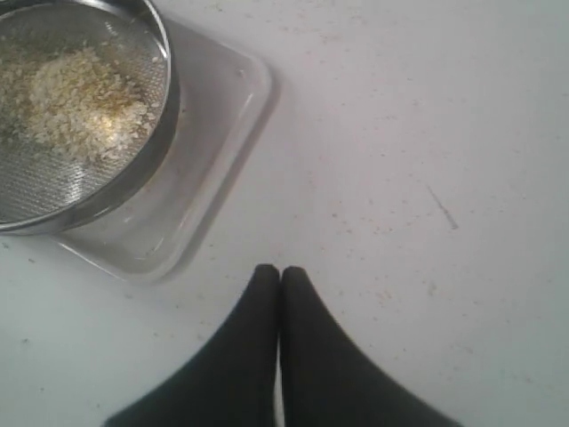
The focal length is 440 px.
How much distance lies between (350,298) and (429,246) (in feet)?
0.216

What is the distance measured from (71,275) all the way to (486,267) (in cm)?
28.2

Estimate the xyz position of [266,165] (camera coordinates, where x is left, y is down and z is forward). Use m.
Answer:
(0.013, -0.020, 0.324)

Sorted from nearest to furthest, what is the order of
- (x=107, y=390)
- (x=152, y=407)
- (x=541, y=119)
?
(x=152, y=407) < (x=107, y=390) < (x=541, y=119)

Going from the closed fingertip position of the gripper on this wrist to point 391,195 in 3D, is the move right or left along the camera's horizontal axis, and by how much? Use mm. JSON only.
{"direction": "right", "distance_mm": 79}

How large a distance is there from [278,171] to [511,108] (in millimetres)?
183

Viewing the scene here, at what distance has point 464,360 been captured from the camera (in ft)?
0.928

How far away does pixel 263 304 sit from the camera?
3.82 inches

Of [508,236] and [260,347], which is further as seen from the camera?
[508,236]

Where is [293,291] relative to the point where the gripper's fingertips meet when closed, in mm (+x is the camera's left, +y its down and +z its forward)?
(-3, -8, -16)

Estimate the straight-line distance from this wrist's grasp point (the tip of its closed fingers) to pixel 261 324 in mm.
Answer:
32

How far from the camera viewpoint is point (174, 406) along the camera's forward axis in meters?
0.062

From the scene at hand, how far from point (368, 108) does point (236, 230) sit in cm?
13.6

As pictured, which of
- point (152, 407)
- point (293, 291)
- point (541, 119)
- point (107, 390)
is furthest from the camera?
point (541, 119)

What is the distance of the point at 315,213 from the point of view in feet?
1.029

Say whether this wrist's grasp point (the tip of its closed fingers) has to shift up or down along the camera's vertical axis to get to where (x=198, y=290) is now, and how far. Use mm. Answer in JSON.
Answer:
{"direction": "down", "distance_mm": 35}

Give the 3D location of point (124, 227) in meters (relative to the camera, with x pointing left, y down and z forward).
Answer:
(0.112, 0.025, 0.310)

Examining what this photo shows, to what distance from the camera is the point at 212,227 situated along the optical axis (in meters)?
0.310

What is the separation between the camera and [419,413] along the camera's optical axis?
0.061 meters

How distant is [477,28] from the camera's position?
13.98 inches

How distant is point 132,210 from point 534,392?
29.1cm

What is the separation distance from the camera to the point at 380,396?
6.5 cm

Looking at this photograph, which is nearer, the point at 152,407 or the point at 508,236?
the point at 152,407

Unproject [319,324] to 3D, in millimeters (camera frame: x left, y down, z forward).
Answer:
(-7, 27, 89)

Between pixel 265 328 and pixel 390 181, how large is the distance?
24.8cm

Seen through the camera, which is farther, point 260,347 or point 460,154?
point 460,154

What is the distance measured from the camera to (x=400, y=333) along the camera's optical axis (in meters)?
0.289
